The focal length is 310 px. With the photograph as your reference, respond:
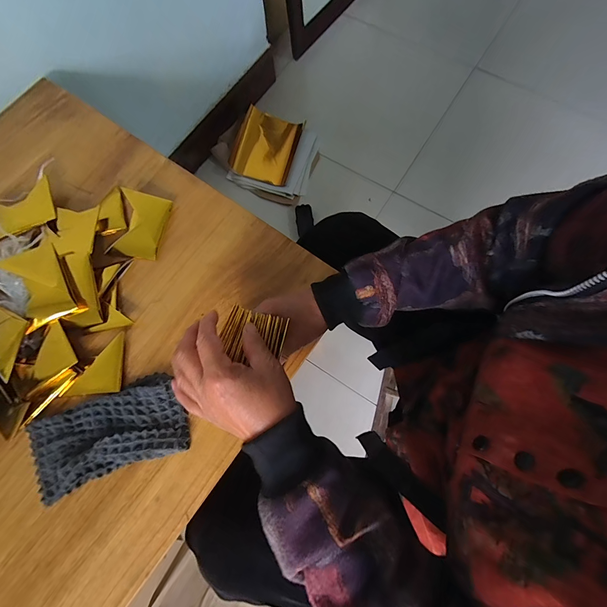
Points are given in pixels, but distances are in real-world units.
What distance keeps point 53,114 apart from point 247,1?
0.653 meters

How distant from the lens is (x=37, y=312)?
0.392 meters

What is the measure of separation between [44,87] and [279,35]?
0.823 meters

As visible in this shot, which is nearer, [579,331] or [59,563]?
[579,331]

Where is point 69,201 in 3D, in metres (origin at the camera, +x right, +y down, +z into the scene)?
(-0.357, -0.156, 0.471)

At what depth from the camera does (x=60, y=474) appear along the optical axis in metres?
0.356

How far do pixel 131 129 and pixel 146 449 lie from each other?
889mm

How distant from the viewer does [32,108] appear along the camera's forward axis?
0.517 meters

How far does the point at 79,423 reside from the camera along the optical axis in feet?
1.237

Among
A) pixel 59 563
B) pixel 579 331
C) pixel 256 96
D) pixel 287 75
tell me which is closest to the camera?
pixel 579 331

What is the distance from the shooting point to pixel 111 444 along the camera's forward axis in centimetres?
36.5

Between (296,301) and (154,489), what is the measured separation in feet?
0.923

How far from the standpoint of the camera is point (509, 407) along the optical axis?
0.781 feet

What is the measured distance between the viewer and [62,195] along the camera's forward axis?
47.2cm

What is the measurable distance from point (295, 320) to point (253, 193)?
2.492 feet

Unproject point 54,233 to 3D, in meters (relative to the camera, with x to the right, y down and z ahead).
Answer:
(-0.352, -0.099, 0.435)

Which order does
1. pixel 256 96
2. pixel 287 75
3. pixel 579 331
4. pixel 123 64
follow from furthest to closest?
pixel 287 75, pixel 256 96, pixel 123 64, pixel 579 331

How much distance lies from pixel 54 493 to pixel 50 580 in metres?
0.090

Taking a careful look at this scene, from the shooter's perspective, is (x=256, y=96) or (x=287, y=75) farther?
(x=287, y=75)

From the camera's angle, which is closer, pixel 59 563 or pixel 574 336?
pixel 574 336

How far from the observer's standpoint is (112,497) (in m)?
0.366

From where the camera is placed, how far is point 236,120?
102.1cm

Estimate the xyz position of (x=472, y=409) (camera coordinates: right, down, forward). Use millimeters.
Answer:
(144, 90, 263)
